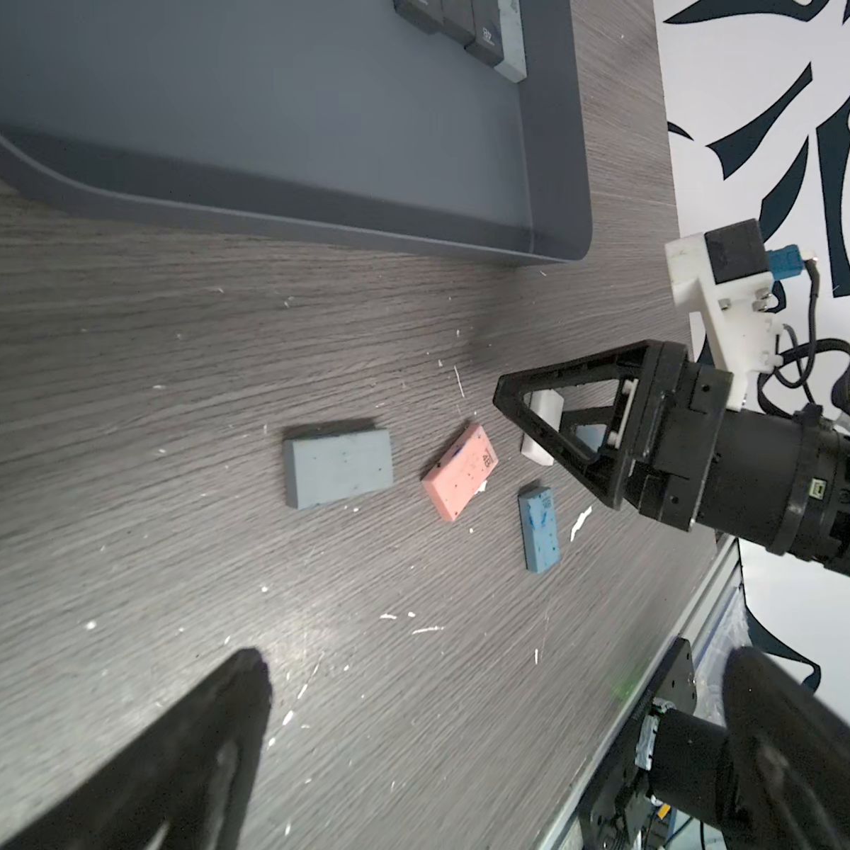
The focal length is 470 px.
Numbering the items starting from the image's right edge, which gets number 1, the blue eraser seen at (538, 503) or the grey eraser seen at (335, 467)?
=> The blue eraser
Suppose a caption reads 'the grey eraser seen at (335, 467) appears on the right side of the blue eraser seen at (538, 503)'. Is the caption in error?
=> Yes
